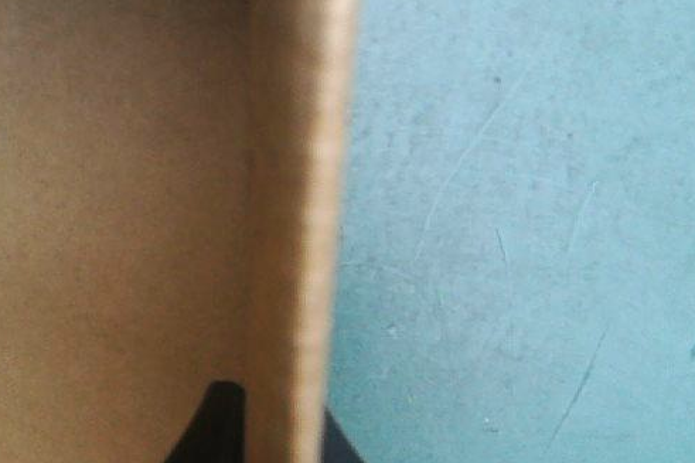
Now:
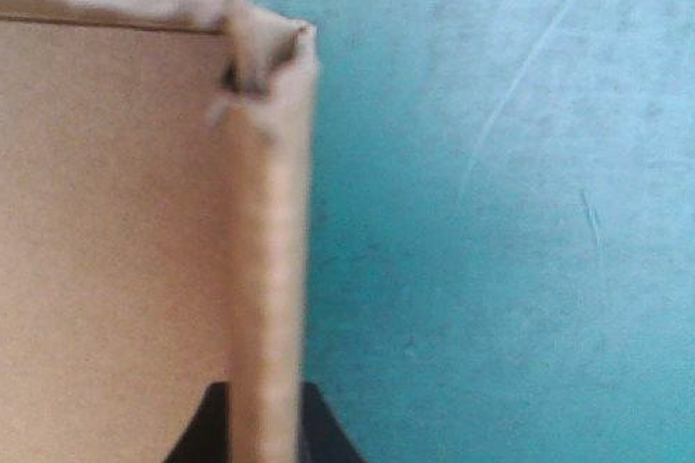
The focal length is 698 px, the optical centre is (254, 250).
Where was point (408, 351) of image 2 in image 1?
[389, 333]
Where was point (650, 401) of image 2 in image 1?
[539, 372]
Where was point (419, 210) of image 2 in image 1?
[401, 237]
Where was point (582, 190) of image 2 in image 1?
[496, 230]
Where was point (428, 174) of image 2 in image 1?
[407, 214]
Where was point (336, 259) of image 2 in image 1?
[347, 266]
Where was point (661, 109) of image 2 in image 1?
[539, 186]
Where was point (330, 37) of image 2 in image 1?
[354, 128]
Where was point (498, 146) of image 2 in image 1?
[449, 200]
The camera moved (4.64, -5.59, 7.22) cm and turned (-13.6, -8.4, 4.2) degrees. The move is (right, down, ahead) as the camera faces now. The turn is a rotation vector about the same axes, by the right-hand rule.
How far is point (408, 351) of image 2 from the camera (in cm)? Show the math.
In image 1: (389, 333)
Lens distortion: small
Corrected for the turn = (389, 333) rotated by (13.6, 8.4, -4.2) degrees = (500, 152)
Shift in y = 152 − 351 = -199 px
Pixels from centre = 152 − 250 = -98 px
Depth = (focal length × move down − pixels from centre × move ahead) ÷ shift = (698 × (-5.59) − (-98) × 7.22) ÷ (-199) = (-3901.82 − (-707.56)) ÷ (-199) = -3194.26 ÷ (-199) = 16.1 cm
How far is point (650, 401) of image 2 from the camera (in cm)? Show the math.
In image 1: (539, 372)
Lens distortion: small
Corrected for the turn = (539, 372) rotated by (13.6, 8.4, -4.2) degrees = (666, 181)
Shift in y = 181 − 401 = -220 px
Pixels from centre = 181 − 250 = -69 px
Depth = (focal length × move down − pixels from centre × move ahead) ÷ shift = (698 × (-5.59) − (-69) × 7.22) ÷ (-220) = (-3901.82 − (-498.18)) ÷ (-220) = -3403.64 ÷ (-220) = 15.5 cm
